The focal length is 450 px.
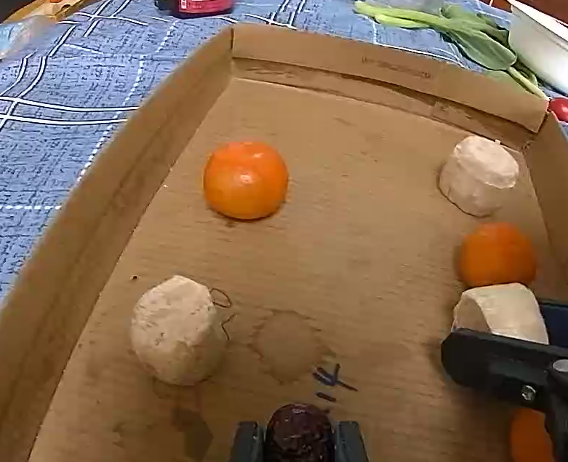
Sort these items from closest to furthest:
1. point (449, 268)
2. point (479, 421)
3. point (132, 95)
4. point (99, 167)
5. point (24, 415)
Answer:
point (24, 415) < point (479, 421) < point (99, 167) < point (449, 268) < point (132, 95)

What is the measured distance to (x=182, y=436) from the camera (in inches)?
4.77

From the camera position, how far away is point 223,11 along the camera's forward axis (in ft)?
1.189

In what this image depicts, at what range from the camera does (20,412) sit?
0.360 feet

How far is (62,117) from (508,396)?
0.260 meters

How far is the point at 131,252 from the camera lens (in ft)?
0.559

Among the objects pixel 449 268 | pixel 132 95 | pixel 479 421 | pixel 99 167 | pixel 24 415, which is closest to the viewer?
pixel 24 415

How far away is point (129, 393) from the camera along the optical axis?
0.129m

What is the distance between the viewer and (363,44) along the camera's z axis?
248 mm

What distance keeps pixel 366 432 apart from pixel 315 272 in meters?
0.064

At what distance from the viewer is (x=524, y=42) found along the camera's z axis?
35.0 centimetres

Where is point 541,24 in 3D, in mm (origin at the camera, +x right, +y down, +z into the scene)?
(216, -191, 313)

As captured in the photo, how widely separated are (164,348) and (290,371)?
1.68 inches

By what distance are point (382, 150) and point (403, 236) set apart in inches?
2.53

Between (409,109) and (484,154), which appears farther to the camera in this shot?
(409,109)

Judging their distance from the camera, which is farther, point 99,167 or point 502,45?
point 502,45

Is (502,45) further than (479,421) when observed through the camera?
Yes

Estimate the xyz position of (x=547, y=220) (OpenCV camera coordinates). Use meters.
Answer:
(0.142, -0.011, 0.213)

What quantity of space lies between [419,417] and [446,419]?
0.010m

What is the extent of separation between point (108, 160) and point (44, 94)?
14.0cm

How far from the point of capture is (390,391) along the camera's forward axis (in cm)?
13.7

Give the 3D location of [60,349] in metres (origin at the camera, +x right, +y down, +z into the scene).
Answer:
(-0.075, 0.036, 0.132)

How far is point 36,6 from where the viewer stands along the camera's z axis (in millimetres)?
932
